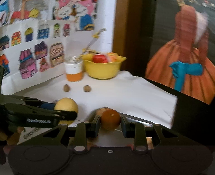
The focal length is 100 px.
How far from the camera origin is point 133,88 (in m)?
0.46

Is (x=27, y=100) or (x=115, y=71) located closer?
(x=27, y=100)

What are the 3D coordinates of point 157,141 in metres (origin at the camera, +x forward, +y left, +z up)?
(0.064, -0.037, -0.039)

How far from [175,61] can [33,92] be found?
834mm

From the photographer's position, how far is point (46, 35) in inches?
12.94

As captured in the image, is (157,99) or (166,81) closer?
(157,99)

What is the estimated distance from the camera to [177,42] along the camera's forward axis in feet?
1.75

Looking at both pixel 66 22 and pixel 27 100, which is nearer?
pixel 27 100

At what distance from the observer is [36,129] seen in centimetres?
23.0

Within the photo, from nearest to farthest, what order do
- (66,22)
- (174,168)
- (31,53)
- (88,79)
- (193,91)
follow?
(174,168) < (31,53) < (66,22) < (88,79) < (193,91)

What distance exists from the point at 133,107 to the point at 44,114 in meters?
0.29

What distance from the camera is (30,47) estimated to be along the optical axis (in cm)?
28.9

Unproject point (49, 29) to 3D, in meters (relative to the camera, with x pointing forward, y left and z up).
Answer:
(0.329, 0.234, 0.237)

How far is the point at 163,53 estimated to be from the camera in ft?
2.04

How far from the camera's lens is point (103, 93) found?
41.4 cm

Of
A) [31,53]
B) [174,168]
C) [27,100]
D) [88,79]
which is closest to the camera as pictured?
[174,168]

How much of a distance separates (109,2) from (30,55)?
20.42 inches

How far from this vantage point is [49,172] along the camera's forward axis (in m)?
0.03

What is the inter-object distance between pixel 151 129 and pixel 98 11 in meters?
0.62

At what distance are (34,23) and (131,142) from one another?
0.50 meters

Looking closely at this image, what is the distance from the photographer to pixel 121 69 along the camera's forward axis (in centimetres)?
63.3

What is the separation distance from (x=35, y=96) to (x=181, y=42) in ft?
2.81

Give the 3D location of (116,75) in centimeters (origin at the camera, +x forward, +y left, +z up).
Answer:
(55.7, -4.6, 6.5)
